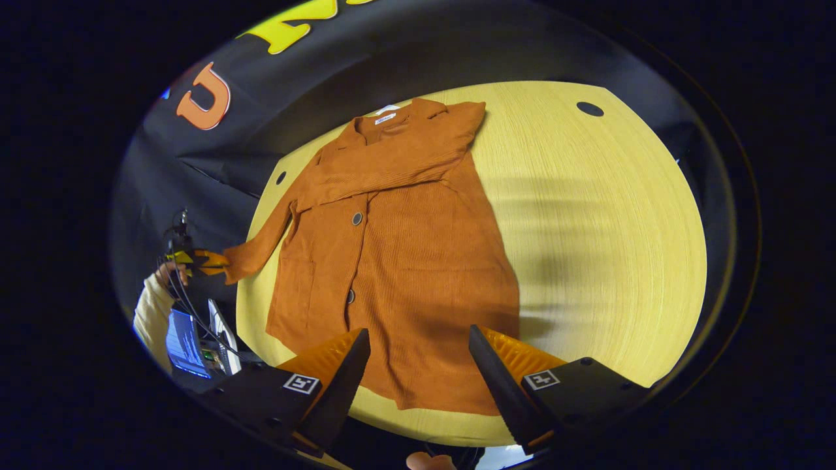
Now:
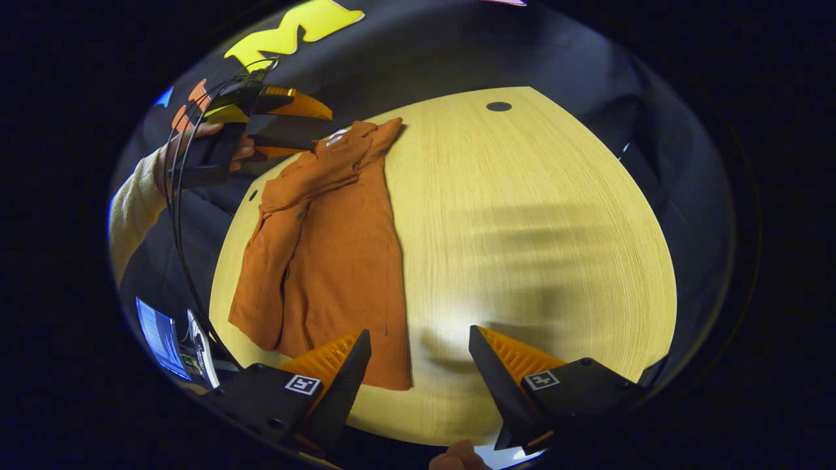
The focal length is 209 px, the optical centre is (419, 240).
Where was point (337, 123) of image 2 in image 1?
[385, 97]
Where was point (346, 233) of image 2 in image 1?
[437, 255]
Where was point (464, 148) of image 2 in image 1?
[572, 160]
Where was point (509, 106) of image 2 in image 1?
[601, 111]
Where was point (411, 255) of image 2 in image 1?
[527, 295]
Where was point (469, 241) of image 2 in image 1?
[587, 285]
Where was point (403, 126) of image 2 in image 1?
[486, 114]
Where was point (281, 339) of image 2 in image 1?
hidden
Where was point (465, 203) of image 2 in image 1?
[584, 238]
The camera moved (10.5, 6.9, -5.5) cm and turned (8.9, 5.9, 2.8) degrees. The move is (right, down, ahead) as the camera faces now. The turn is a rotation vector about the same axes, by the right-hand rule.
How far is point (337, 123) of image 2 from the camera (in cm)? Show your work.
In image 1: (385, 97)
Lens distortion: too large to triangulate
Estimated depth: about 50.3 cm
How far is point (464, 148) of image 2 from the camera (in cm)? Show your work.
In image 1: (572, 160)
Lens distortion: too large to triangulate
Estimated depth: about 29.8 cm
